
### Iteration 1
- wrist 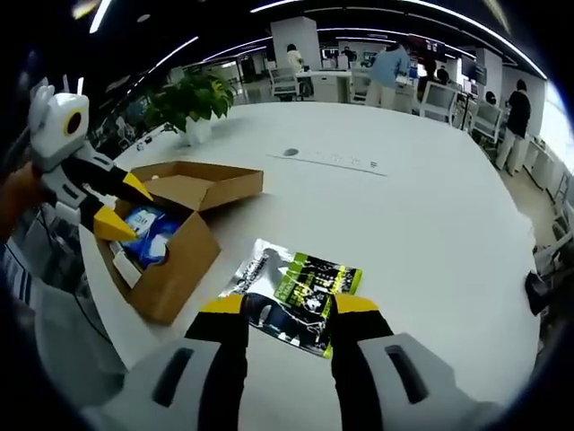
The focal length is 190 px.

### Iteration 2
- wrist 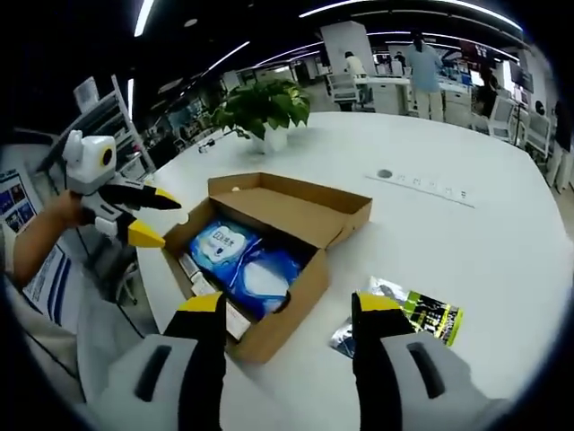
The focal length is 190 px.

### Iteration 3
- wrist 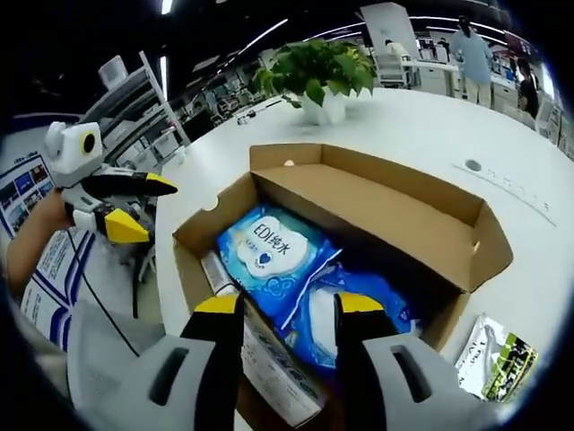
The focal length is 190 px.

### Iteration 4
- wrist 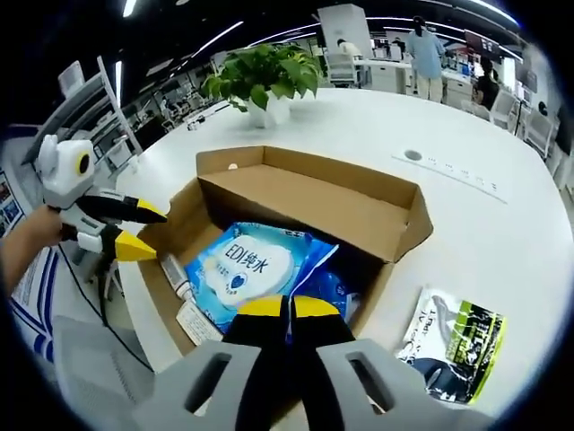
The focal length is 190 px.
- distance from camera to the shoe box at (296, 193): 9.3 inches
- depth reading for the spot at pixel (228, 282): 6.3 inches
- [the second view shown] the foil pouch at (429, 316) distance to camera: 6.7 inches
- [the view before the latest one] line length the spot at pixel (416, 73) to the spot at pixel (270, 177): 131.0 inches
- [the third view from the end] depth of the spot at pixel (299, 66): 182.1 inches
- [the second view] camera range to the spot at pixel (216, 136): 54.9 inches
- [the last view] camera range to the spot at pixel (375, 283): 4.6 inches
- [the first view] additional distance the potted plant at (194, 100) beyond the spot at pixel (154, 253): 11.8 inches
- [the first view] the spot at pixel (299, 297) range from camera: 8.6 inches
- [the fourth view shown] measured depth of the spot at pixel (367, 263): 5.3 inches
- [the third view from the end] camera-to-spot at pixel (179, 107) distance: 187.4 inches
